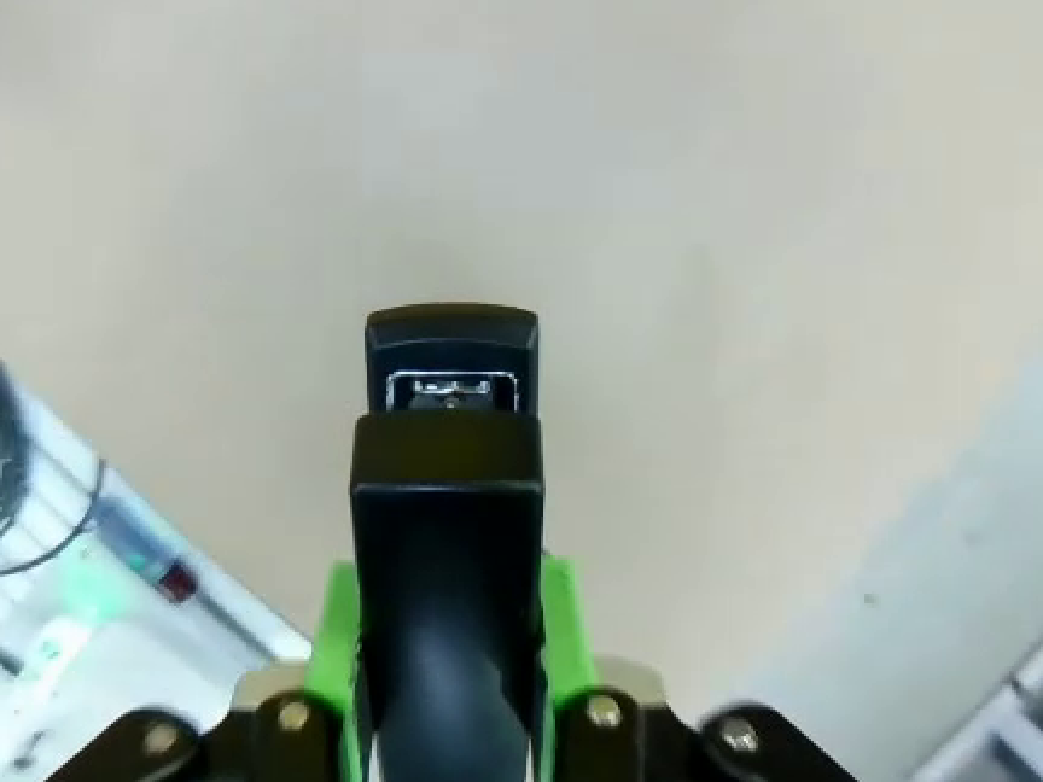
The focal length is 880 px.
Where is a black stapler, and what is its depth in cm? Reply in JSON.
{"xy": [445, 544], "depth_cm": 11.4}
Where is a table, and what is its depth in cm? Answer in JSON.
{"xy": [633, 155], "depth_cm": 40.3}
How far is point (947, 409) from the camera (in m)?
0.433
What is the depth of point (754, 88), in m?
0.398
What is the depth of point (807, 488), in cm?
43.9
